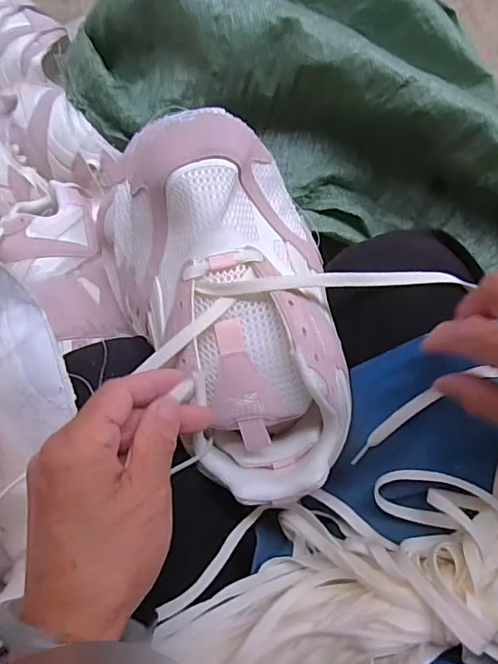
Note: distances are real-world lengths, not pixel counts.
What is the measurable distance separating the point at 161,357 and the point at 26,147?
0.51 metres

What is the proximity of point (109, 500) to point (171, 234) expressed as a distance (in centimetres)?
17.2

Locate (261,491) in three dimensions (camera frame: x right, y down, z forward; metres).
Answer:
(0.009, 0.102, 0.319)

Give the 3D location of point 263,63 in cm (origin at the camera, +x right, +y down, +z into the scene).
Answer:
(1.8, -31.3, 60.2)

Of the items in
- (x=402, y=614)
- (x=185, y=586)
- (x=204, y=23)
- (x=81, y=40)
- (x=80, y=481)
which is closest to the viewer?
(x=80, y=481)

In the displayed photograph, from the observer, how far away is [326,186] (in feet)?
2.22

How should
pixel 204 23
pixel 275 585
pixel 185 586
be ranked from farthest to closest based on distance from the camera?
1. pixel 204 23
2. pixel 275 585
3. pixel 185 586

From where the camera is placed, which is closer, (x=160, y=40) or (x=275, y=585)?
(x=275, y=585)

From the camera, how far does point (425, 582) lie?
0.931 feet

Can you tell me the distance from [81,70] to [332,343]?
1.824 feet

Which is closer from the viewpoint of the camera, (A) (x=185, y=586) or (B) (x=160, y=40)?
(A) (x=185, y=586)

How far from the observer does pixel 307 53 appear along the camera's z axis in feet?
1.90

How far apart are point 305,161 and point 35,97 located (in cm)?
34.9

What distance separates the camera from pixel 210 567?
1.076 feet

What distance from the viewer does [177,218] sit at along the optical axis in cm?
31.3

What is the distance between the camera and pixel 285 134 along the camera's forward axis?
0.67m

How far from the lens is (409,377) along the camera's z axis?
0.997 feet

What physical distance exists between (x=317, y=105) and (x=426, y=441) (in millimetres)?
469

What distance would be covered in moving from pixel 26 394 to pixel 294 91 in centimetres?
49.0

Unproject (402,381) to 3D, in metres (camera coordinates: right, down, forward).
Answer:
(0.095, 0.031, 0.308)

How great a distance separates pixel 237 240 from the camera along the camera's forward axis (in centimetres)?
30.7

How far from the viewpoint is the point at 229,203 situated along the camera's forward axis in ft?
1.00

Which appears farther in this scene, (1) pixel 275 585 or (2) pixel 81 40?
(2) pixel 81 40
